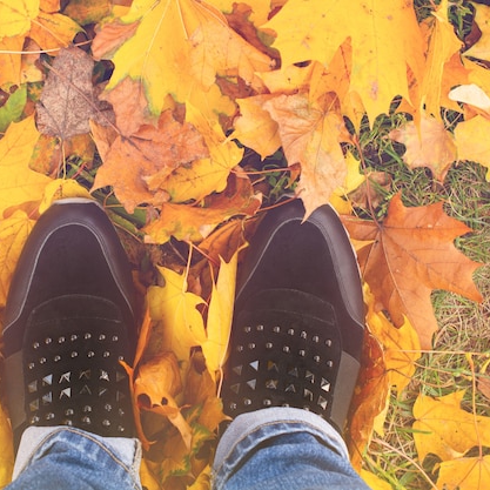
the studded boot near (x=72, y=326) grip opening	3.9 inches
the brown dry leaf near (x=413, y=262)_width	4.0 inches
